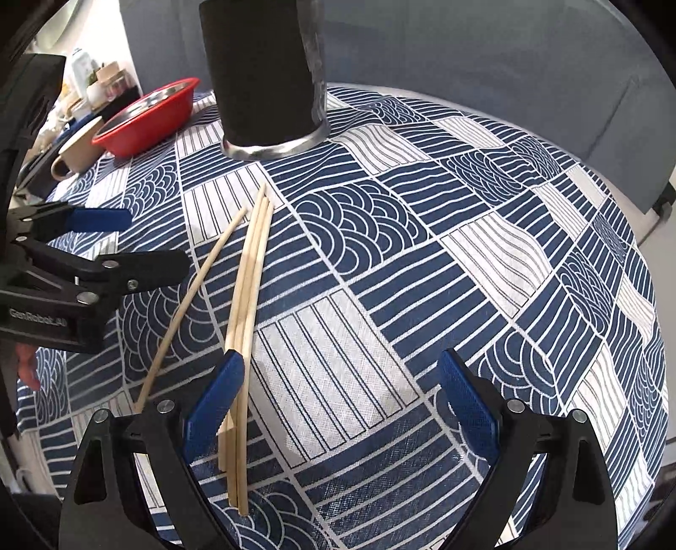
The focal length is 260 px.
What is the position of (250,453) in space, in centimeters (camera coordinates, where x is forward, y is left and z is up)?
(9.9, 4.1, -8.2)

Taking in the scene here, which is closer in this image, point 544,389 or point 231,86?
point 544,389

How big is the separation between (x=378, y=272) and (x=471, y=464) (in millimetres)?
121

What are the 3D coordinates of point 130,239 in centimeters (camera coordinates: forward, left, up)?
(16.7, 17.6, 3.6)

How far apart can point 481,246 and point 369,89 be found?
1.036 feet

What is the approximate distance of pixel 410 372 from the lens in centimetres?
12.1

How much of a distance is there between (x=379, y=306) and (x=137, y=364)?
15.0 cm

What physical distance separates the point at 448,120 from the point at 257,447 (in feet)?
1.27

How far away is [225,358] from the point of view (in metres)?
0.10

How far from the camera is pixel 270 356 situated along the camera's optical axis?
0.410 ft

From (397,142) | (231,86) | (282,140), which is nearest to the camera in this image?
(231,86)

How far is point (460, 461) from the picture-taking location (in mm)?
95

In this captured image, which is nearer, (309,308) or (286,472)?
(286,472)

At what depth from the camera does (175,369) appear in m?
0.12

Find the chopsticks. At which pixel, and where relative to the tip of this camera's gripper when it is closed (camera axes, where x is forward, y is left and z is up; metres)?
[249,296], offset (0.011, 0.050, 0.028)

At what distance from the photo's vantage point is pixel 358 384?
119 mm

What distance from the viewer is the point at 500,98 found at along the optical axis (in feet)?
0.84

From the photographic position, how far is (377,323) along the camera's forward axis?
5.32 inches
